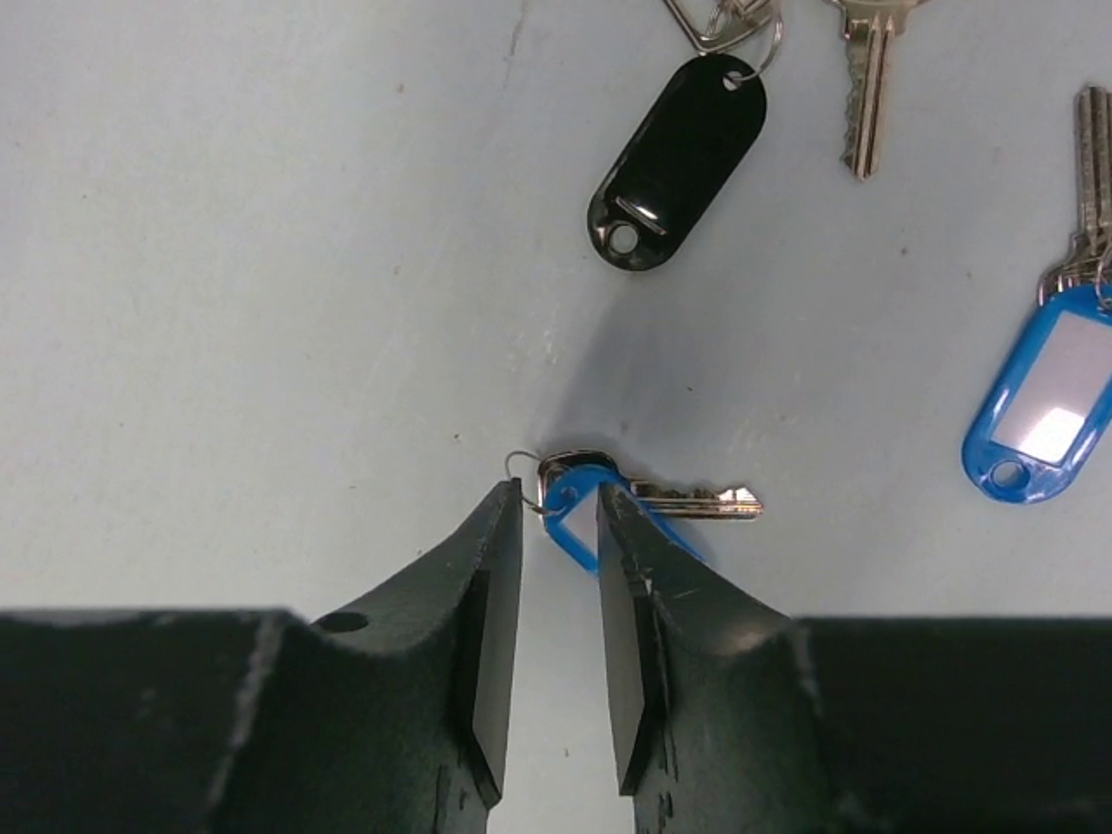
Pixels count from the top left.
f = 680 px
Q1. Determine the vector, in centimetres, from the camera's origin to the blue-tagged key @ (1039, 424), with components along x right, y down, z forward.
A1. 10.1, 0.1, 14.3

Q2. Find the black tag in the camera frame (x right, y down, z forward) and report its coordinates in centimetres.
A2. 2.9, -6.3, 14.2

